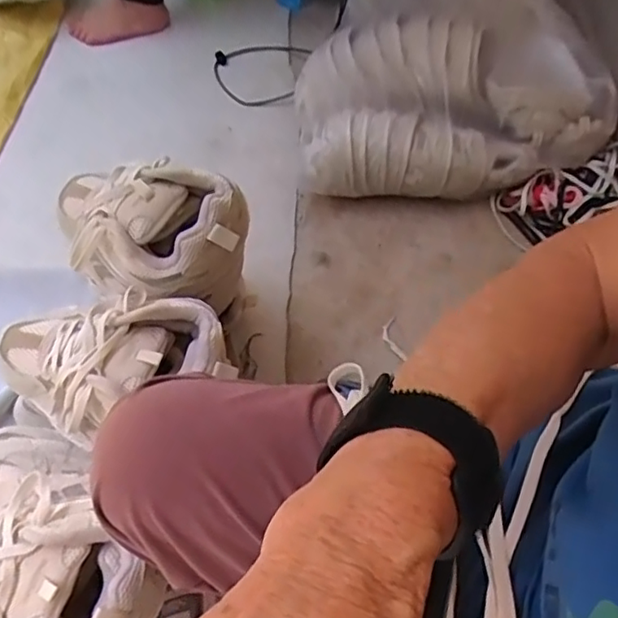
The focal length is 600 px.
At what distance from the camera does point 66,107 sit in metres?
1.142

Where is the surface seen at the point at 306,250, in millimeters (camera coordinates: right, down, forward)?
(-3, -98, 1001)

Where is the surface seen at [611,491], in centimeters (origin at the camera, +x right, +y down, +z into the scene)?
(13.7, 8.2, 27.1)

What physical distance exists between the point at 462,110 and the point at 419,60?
4.54 inches

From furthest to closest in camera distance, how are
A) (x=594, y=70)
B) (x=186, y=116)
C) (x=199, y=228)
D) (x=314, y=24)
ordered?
(x=314, y=24)
(x=186, y=116)
(x=594, y=70)
(x=199, y=228)

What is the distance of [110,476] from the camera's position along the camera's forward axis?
1.099 feet

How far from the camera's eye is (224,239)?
1.798 feet

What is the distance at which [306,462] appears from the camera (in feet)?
1.138

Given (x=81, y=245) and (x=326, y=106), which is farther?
(x=326, y=106)

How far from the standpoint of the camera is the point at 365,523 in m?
0.163

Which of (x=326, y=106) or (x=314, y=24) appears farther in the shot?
(x=314, y=24)

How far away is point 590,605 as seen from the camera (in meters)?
0.256

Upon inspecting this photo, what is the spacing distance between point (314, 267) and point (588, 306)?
74.3cm

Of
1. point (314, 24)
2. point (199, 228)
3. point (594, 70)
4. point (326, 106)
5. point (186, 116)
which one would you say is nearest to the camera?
point (199, 228)

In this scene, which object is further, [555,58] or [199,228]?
[555,58]

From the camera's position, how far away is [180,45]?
1.239 metres

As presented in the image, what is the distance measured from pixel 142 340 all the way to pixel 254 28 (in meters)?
1.094

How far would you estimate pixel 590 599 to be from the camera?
25.6 cm

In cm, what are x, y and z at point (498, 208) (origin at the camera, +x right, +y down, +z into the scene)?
(32.8, -17.4, 104.0)

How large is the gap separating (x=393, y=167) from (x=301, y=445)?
2.293 feet

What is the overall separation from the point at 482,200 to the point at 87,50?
852 millimetres

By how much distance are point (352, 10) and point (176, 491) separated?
1.075 metres

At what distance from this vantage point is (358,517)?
0.165m
